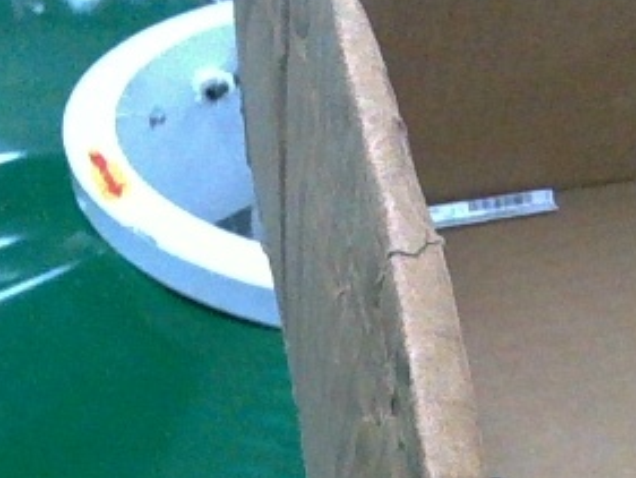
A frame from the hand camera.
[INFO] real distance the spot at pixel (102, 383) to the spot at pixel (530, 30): 37.2 cm.
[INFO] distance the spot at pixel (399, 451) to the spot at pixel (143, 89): 78.6 cm.
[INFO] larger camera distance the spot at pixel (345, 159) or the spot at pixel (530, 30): The spot at pixel (530, 30).
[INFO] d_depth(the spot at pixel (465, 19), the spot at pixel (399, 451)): 19.7 cm.
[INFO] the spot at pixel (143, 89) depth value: 84.8 cm.
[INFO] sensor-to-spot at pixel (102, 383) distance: 57.0 cm.
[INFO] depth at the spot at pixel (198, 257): 59.9 cm.
